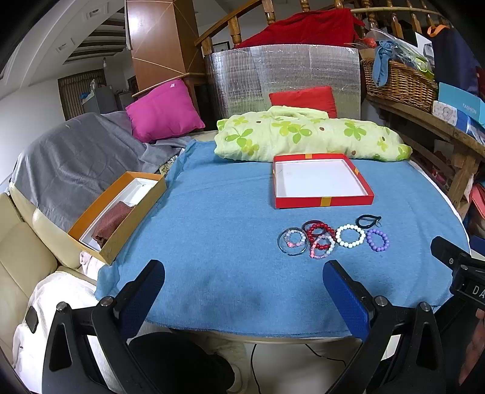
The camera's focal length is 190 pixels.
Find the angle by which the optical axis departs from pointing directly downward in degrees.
around 53 deg

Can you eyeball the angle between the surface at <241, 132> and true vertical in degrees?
around 67 deg

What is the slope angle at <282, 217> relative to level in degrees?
around 0 deg

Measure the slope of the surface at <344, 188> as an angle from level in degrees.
around 3 deg

